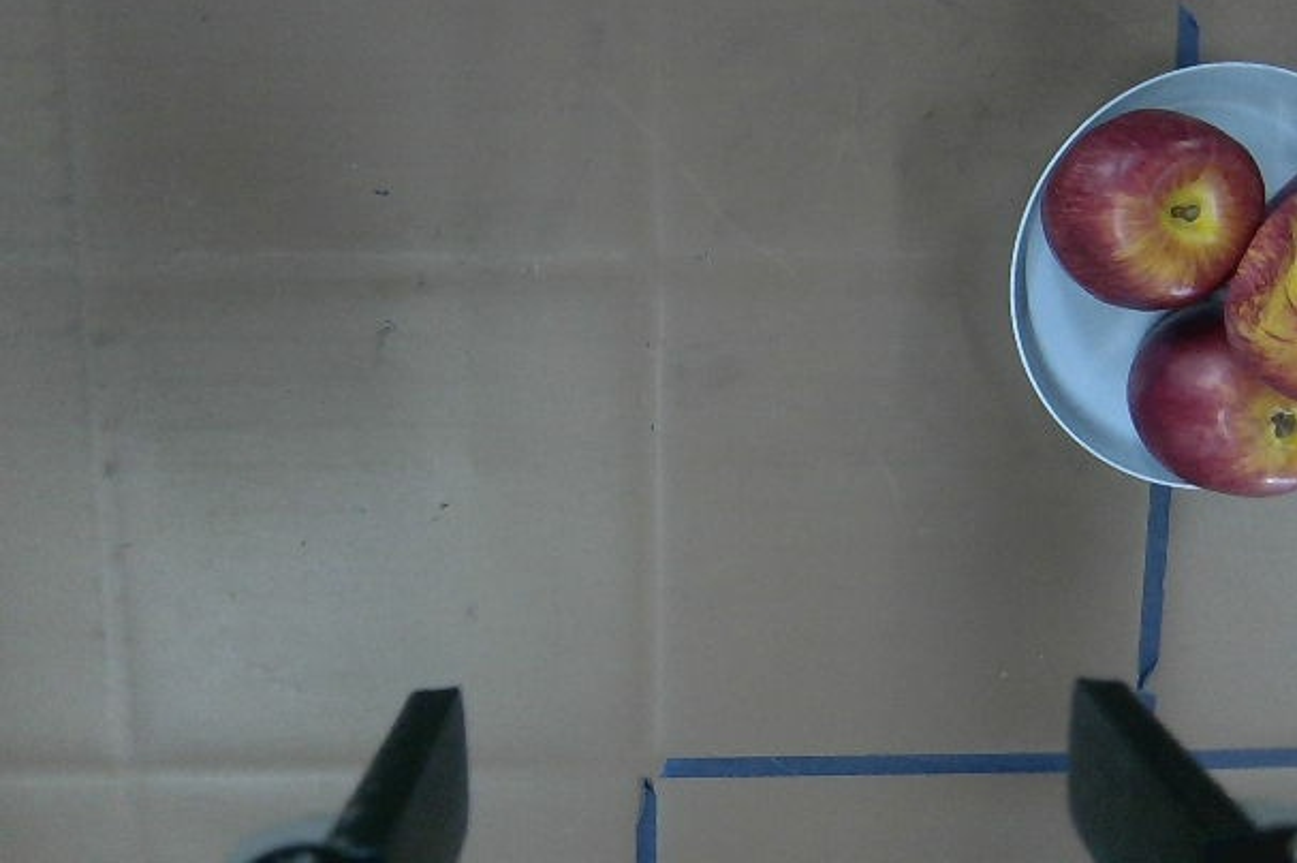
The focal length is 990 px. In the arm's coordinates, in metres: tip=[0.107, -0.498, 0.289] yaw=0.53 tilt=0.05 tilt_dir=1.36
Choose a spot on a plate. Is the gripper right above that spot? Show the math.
Plate: pixel (1075, 340)
Going straight down, the gripper lands at: (700, 439)
Gap right in the picture ≈ 0.167 m
Gap up in the picture ≈ 0.040 m
Picture right, in the arm's axes = (cos(yaw), sin(yaw)) = (cos(0.53), sin(0.53)) = (0.863, 0.506)
Picture up, in the arm's axes = (-sin(yaw), cos(yaw)) = (-0.506, 0.863)
Move = gap right × picture right + gap up × picture up = 0.167 × (0.863, 0.506) + 0.040 × (-0.506, 0.863) = (0.124, 0.119) m
New position = tip + move = (0.107, -0.498) + (0.124, 0.119) = (0.231, -0.379) m
Length of the move = √(0.124² + 0.119²) = 0.172 m
Lined up (within 0.02 m)? 0.172 ≥ 0.02, so no
